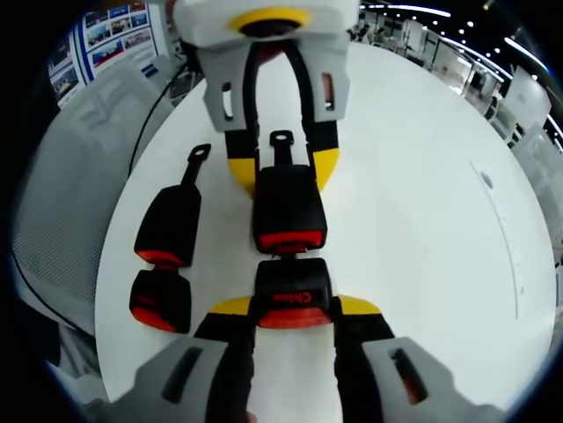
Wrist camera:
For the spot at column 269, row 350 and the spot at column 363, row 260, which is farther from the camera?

The spot at column 363, row 260.

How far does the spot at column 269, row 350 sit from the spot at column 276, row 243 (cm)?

Roughly 7.9 centimeters.

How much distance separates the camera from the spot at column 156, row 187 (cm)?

Roughly 18.5 centimeters.

